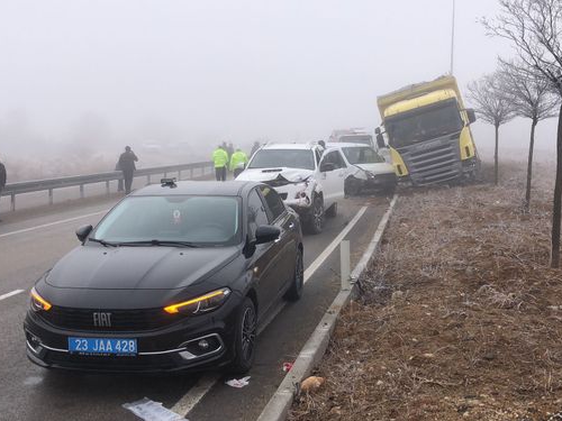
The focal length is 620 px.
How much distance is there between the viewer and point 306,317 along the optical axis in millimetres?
6550

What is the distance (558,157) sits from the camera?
733cm

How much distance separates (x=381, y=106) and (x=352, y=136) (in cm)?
763

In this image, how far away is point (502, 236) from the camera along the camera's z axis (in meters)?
9.15

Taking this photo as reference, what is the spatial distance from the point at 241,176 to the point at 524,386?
368 inches

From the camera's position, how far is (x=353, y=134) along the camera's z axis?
91.4ft

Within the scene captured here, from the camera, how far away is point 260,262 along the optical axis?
18.2 feet

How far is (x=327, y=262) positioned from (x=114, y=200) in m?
12.9

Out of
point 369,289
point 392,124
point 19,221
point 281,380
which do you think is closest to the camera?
point 281,380

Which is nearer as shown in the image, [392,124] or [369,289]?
[369,289]

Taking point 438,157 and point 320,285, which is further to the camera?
point 438,157

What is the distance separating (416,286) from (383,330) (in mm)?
1543

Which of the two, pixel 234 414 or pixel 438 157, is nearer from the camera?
pixel 234 414

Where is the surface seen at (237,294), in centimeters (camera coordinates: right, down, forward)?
(-34, 65, 484)

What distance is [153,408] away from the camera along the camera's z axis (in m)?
4.43

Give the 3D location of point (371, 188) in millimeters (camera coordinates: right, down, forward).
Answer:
(2681, -666, 18379)

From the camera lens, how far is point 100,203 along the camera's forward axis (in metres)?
19.5

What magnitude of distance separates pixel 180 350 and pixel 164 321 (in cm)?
24

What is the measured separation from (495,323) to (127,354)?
3103 mm

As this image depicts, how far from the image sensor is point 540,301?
5931mm

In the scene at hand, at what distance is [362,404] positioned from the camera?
4.08m

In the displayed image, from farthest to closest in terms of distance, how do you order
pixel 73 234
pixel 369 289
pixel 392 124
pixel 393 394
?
pixel 392 124
pixel 73 234
pixel 369 289
pixel 393 394

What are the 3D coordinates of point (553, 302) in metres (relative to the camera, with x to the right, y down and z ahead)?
(2.59, 0.88, 5.86)
